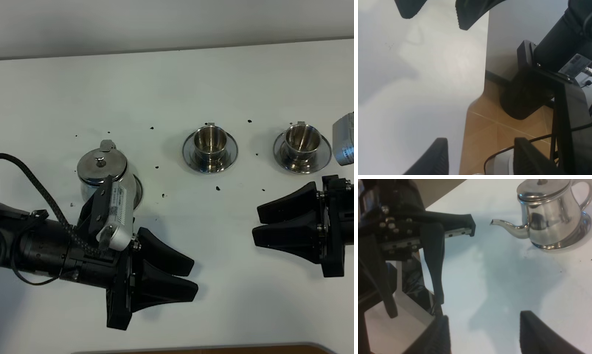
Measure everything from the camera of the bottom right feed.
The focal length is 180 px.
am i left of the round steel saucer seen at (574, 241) yes
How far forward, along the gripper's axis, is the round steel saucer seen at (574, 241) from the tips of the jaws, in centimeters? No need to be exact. roughly 19 cm
